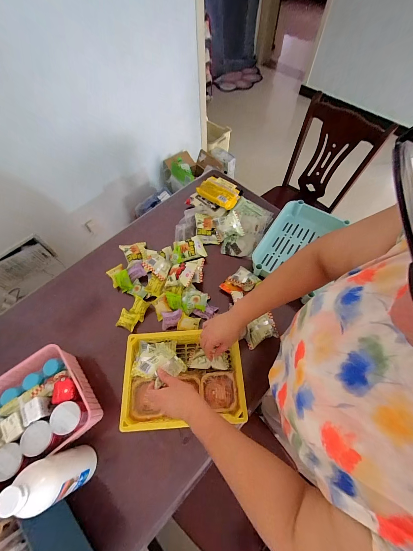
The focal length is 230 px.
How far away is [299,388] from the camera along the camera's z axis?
316 mm

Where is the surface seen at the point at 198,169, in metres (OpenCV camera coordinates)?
(-0.054, -0.702, 1.515)

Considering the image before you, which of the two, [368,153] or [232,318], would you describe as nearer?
[232,318]

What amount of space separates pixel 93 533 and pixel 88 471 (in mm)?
135

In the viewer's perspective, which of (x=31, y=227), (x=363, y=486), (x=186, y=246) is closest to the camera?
(x=363, y=486)

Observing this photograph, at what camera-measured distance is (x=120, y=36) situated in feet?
2.990

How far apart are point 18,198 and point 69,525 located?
1275 millimetres

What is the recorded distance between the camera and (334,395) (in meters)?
0.259

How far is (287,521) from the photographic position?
0.953ft

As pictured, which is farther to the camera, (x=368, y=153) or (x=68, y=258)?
(x=68, y=258)

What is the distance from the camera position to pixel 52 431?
51.4 cm

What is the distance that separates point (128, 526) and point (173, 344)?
1.394 ft

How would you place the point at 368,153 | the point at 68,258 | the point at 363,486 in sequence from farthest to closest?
the point at 68,258, the point at 368,153, the point at 363,486

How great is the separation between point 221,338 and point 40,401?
45.6cm

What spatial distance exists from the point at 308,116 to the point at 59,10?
0.987 meters

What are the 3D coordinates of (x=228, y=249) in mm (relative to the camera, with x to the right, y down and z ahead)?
(82, -97, 850)

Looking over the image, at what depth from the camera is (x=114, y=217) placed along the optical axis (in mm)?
1435

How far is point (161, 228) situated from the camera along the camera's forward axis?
37.02 inches

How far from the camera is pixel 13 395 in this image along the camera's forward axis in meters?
0.568

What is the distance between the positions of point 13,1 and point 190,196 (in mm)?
805

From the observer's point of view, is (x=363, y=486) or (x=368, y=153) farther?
(x=368, y=153)

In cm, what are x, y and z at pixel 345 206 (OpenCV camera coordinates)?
(76.2, -37.5, 125.4)

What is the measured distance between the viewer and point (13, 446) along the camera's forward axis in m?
0.500
